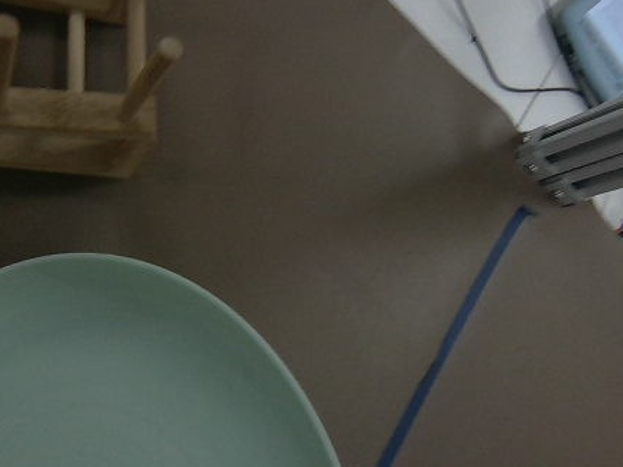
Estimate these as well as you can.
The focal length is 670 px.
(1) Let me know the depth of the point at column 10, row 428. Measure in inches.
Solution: 8.8 inches from the camera.
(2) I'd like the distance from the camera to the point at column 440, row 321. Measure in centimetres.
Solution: The depth is 48.8 centimetres.
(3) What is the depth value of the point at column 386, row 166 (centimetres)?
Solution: 49.3 centimetres, roughly.
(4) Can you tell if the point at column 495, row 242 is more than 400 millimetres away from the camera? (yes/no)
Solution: Yes.
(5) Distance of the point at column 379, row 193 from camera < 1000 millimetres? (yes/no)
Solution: Yes.
